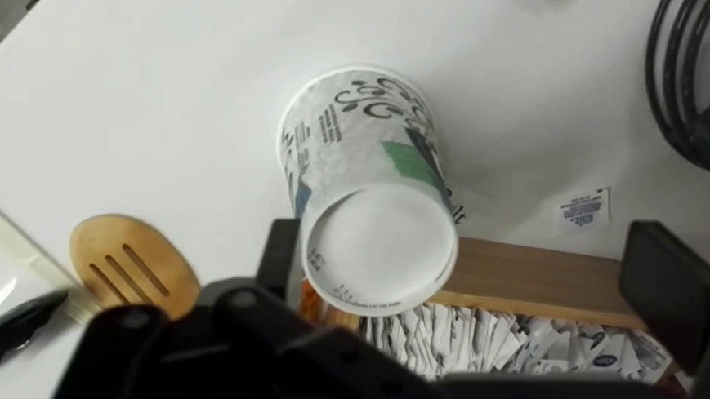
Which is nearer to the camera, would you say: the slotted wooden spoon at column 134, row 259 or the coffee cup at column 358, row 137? The coffee cup
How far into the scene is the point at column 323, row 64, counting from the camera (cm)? 30.8 cm
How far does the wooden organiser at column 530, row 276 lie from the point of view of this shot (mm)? 340 mm
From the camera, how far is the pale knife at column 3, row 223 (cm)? 33.4 cm
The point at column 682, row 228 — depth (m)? 0.371 m
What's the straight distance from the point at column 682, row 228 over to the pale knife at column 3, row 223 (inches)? 15.7 in
